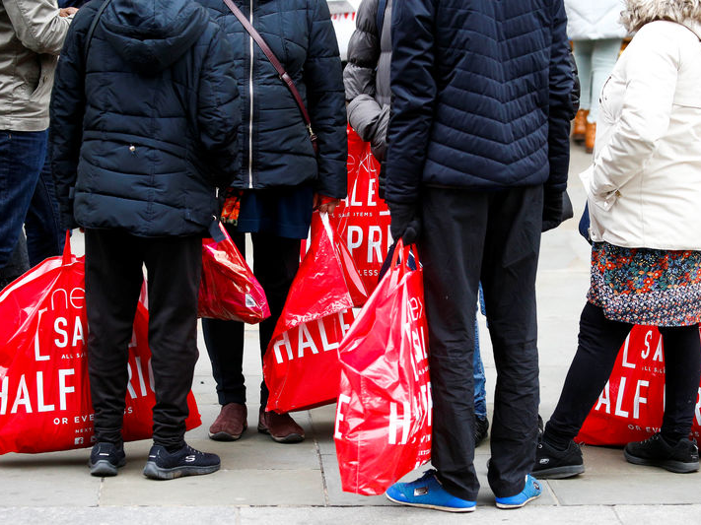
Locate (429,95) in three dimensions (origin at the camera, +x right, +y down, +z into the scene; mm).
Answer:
(228, -485, 6612)

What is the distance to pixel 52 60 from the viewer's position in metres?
9.45

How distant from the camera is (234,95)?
7.42 metres

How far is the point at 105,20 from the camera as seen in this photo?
23.6 feet

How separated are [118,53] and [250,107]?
39.2 inches

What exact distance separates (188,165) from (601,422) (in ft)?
6.85

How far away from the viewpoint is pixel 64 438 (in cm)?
788

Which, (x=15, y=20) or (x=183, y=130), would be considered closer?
(x=183, y=130)

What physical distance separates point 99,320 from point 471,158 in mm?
1620

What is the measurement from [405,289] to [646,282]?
1.10 m

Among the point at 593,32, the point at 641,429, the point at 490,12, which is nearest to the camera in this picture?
the point at 490,12

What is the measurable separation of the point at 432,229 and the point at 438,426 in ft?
2.08

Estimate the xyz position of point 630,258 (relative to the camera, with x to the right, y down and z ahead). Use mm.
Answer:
(937, -13, 7652)

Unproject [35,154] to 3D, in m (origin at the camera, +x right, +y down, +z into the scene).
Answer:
(-1.29, -0.44, 9.38)

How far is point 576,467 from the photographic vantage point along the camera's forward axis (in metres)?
7.93

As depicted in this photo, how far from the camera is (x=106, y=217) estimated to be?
7.24 metres

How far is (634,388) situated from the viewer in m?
8.41

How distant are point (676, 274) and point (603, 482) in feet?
2.57

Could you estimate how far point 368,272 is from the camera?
9.22m

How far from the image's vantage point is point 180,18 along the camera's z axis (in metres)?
7.12

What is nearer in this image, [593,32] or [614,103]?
[614,103]

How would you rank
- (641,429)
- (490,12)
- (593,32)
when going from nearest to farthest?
(490,12), (641,429), (593,32)

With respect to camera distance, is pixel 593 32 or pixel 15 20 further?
pixel 593 32
